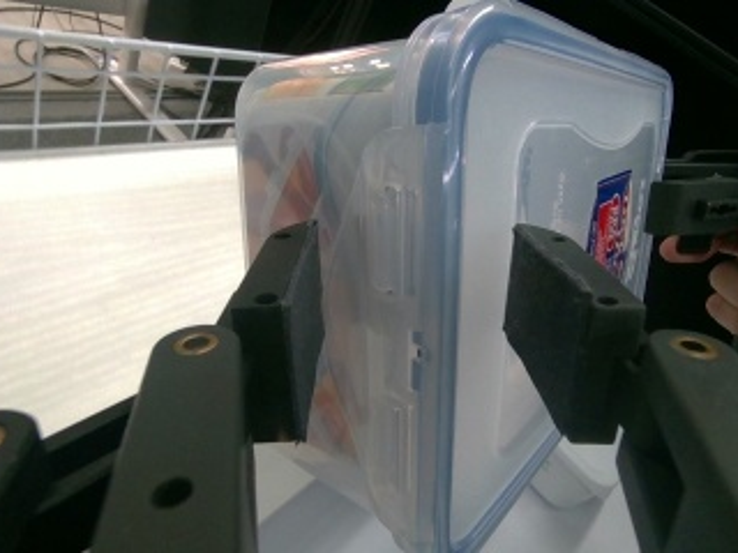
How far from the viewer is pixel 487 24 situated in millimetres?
104

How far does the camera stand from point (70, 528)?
0.064m

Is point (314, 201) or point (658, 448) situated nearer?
point (658, 448)

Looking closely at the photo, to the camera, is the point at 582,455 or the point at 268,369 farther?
the point at 582,455

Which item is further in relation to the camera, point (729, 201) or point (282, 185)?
point (729, 201)

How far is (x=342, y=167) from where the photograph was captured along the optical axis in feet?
0.427

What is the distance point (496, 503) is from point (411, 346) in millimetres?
92

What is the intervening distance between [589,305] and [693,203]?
6.72 inches

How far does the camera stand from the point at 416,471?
0.438 ft

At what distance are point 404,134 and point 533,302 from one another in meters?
0.044

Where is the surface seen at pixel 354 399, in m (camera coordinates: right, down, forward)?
(-0.004, 0.037, 0.150)

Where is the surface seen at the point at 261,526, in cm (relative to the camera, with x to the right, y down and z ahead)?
(-7.2, 16.9, 33.9)

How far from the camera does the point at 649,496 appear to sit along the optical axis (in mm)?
70

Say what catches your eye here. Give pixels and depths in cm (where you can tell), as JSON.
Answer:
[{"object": "white wire basket", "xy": [68, 70]}, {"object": "container", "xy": [538, 173], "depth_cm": 16.5}]

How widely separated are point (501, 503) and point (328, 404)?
0.074 meters

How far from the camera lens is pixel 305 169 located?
14.6cm

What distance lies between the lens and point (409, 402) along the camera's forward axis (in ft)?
0.420

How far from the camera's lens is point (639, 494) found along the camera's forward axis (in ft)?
0.236
